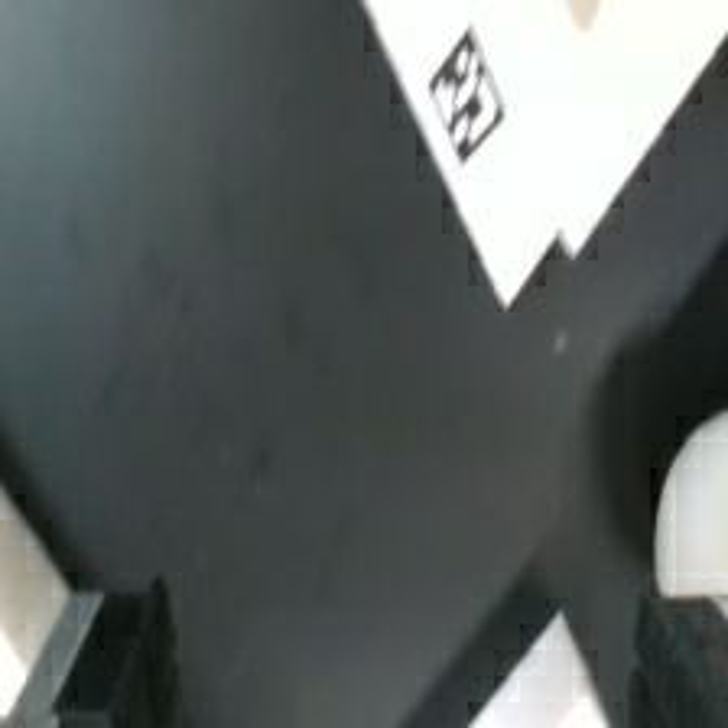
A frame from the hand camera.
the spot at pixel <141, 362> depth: 198 mm
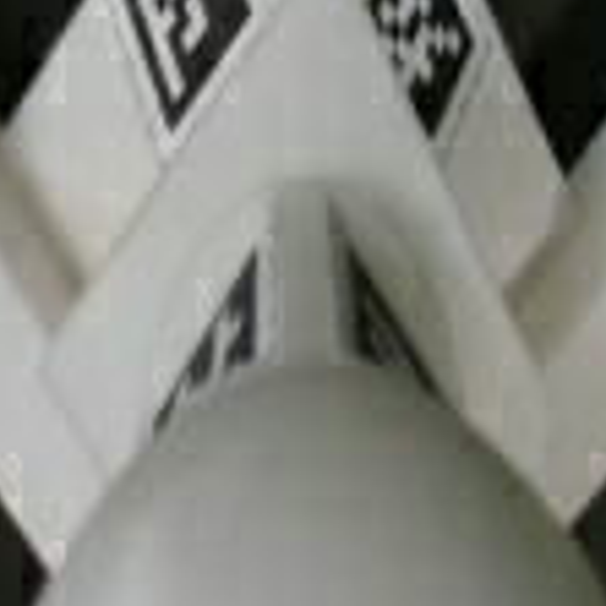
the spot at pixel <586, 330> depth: 169 mm
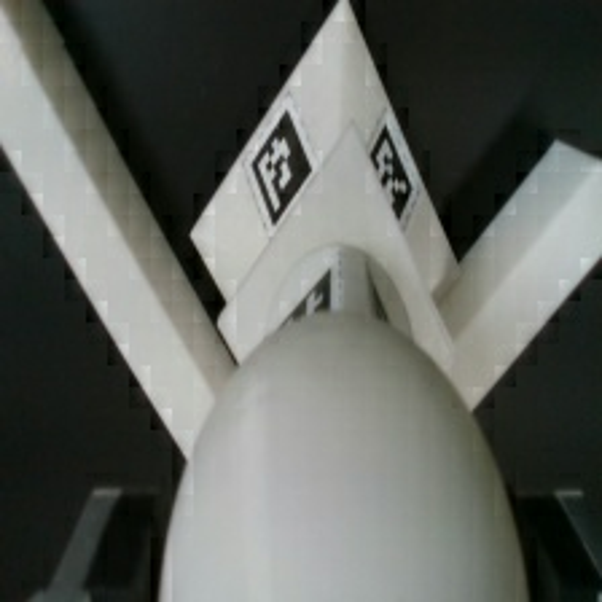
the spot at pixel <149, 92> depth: 180 mm
